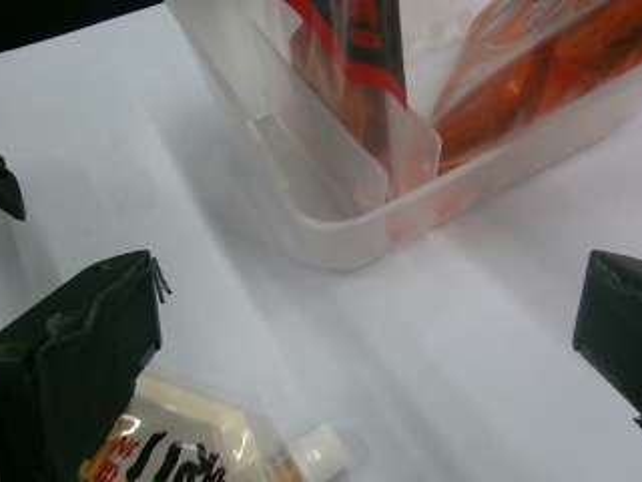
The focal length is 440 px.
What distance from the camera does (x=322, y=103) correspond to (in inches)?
7.39

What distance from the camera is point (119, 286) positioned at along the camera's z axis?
7.5 centimetres

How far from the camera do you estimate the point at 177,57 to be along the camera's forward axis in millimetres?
325

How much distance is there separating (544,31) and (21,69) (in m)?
0.36

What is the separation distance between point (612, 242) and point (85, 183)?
28.8 centimetres

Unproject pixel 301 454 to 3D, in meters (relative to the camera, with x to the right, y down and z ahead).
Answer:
(-0.007, 0.075, 0.153)

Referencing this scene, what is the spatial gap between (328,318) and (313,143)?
0.09 meters

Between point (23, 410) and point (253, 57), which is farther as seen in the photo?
point (253, 57)

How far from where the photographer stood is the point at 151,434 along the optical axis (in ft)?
0.54

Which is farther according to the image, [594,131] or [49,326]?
[594,131]

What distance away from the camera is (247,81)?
251 millimetres

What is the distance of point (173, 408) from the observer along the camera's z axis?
0.17 m

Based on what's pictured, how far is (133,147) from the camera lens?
273 mm

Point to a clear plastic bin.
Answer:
[356, 235]

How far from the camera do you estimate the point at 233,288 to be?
0.21 metres

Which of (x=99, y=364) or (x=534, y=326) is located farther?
(x=534, y=326)

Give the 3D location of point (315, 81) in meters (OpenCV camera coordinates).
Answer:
(-0.002, -0.069, 0.188)
